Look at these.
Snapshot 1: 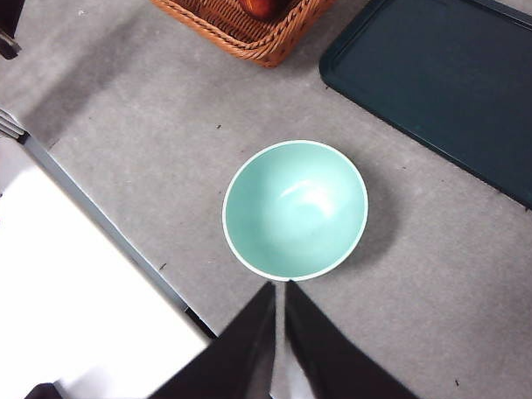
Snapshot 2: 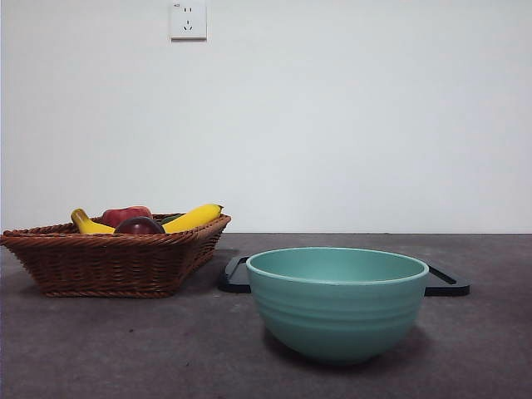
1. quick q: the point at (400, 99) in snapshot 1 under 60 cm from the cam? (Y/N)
Y
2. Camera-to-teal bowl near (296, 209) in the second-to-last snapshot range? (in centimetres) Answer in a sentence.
The depth at the teal bowl near (296, 209) in the second-to-last snapshot is 37.4 cm.
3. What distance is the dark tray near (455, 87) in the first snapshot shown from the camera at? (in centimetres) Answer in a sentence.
The camera sees the dark tray near (455, 87) in the first snapshot shown at a depth of 36.8 cm.
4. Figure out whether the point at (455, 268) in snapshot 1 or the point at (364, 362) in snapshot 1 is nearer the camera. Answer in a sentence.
Between the point at (364, 362) in snapshot 1 and the point at (455, 268) in snapshot 1, the one that comes first in depth is the point at (364, 362) in snapshot 1.
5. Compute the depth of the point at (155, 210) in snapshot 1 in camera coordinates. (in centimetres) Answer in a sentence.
The point at (155, 210) in snapshot 1 appears at a camera distance of 41.6 cm.
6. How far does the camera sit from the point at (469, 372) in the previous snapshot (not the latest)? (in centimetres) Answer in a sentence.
The distance from the camera to the point at (469, 372) in the previous snapshot (not the latest) is 29.4 cm.
